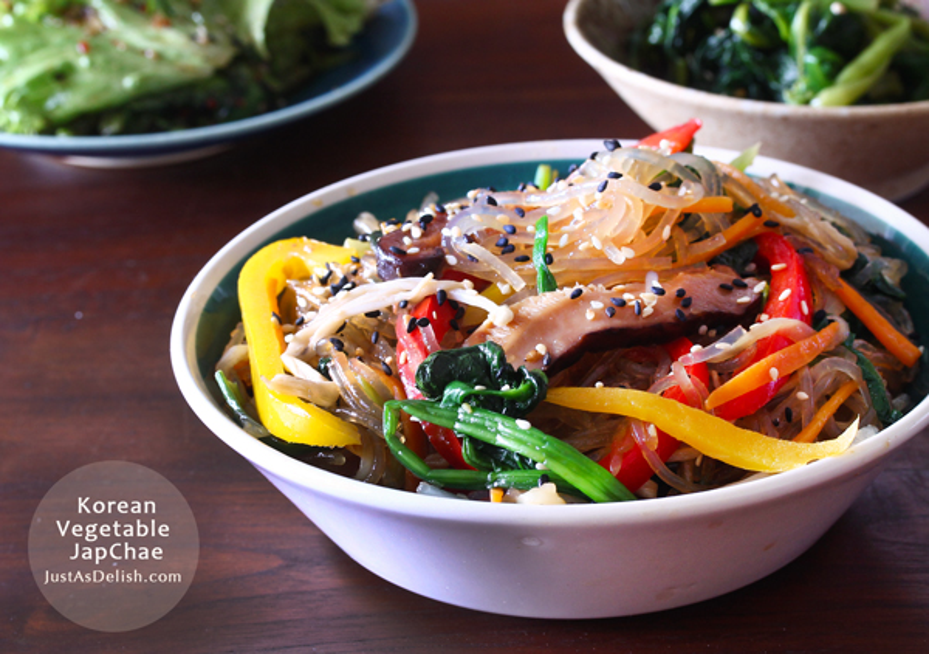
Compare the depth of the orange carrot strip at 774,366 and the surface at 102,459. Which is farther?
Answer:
The surface at 102,459
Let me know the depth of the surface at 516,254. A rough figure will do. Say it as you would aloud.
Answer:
Twenty-eight centimetres
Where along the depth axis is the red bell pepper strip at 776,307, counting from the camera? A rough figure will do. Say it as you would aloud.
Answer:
Twenty-seven centimetres
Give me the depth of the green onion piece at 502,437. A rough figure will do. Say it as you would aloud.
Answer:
Twenty-four centimetres
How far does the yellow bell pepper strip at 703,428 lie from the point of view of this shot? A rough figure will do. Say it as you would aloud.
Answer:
Twenty-four centimetres
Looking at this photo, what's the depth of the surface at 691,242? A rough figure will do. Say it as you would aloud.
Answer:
Twenty-eight centimetres
